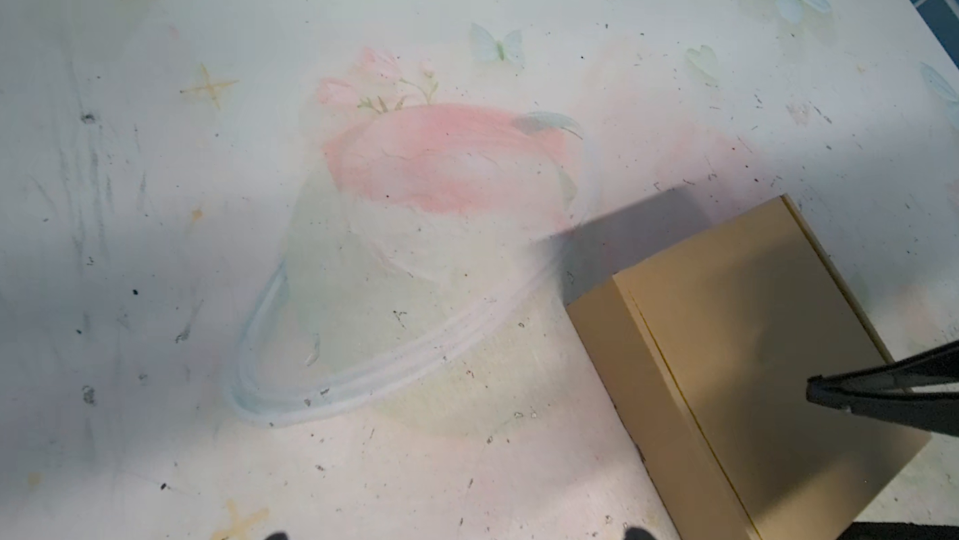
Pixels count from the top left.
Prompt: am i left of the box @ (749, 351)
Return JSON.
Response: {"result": true}

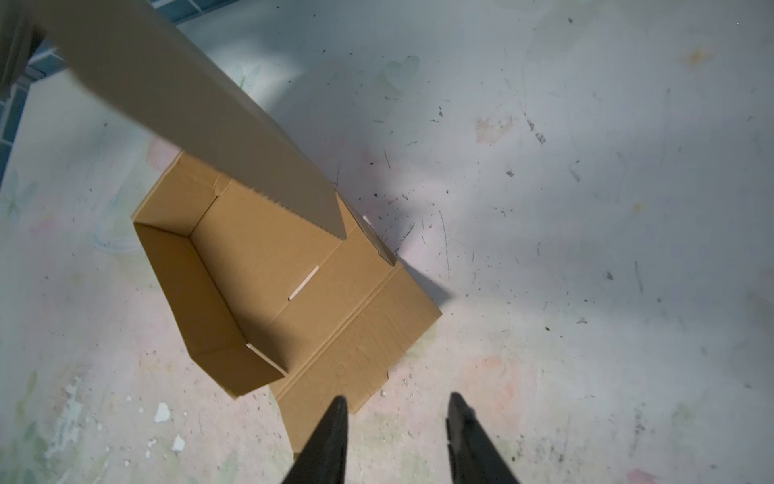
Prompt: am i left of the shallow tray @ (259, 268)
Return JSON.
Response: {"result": false}

